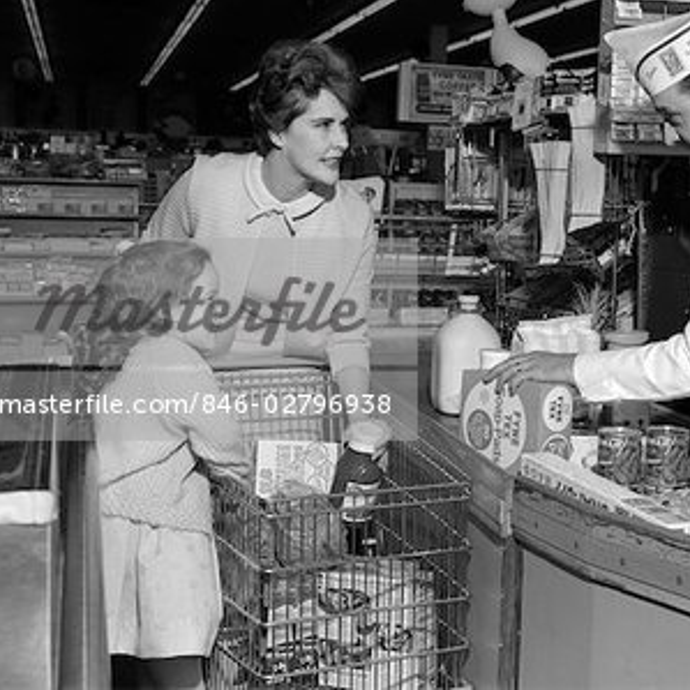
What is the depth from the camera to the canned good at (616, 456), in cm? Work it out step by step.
Edges: (619, 426), (619, 484)
Real span across the line of sight ≈ 10.3 cm
Span in the image = 484 − 426 = 58 px
Focal length ≈ 1200 px
Distance = focal length × real span / span in the image = 1200 × 10.3 / 58 = 213.1 cm
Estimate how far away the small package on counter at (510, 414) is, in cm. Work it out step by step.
Edges: (460, 420), (572, 420)
Real span across the line of sight ≈ 21.0 cm
Span in the image = 572 − 460 = 112 px
Distance = focal length × real span / span in the image = 1200 × 21.0 / 112 = 225.0 cm
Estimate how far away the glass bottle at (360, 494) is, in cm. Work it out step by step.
Edges: (366, 417), (349, 554)
Real span across the line of sight ≈ 26.3 cm
Span in the image = √((366 − 349)² + (554 − 417)²) = 138 px
Distance = focal length × real span / span in the image = 1200 × 26.3 / 138 = 228.7 cm
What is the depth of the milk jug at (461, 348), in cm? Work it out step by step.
Edges: (486, 318), (433, 407)
Real span across the line of sight ≈ 23.8 cm
Span in the image = √((486 − 433)² + (407 − 318)²) = 104 px
Distance = focal length × real span / span in the image = 1200 × 23.8 / 104 = 274.6 cm
